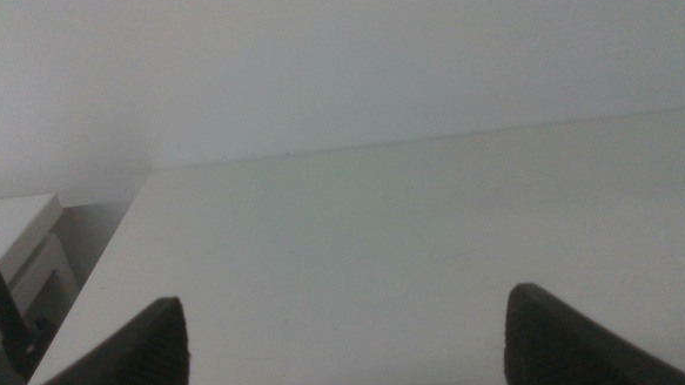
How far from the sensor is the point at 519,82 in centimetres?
61.4

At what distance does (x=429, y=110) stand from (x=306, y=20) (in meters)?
0.175

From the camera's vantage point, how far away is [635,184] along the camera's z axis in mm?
498

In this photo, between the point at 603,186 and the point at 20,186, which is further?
the point at 20,186

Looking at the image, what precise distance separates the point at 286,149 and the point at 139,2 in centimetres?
22.4

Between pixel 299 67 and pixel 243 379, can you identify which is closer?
pixel 243 379

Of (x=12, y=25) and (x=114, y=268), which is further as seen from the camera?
(x=12, y=25)

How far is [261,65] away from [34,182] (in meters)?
0.326

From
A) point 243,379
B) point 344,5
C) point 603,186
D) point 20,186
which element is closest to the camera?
point 243,379

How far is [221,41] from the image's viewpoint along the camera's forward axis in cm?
58.4

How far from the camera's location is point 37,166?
0.650 meters

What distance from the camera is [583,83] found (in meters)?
0.616

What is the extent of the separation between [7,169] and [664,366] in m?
0.735

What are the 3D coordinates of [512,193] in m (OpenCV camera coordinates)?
(0.163, 0.001, 0.511)

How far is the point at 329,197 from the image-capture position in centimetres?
54.8

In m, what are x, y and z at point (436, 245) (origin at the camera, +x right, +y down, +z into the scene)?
(0.079, 0.045, 0.447)

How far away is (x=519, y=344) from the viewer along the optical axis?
11.0 cm

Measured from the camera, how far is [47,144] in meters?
0.638

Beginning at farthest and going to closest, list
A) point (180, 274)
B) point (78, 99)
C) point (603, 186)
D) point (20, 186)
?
point (20, 186) > point (78, 99) > point (603, 186) > point (180, 274)

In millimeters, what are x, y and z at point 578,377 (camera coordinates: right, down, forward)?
(39, 31, 88)

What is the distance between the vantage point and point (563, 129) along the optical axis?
24.90 inches

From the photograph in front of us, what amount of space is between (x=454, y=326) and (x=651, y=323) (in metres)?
0.123

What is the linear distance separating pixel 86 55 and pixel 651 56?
2.063 ft
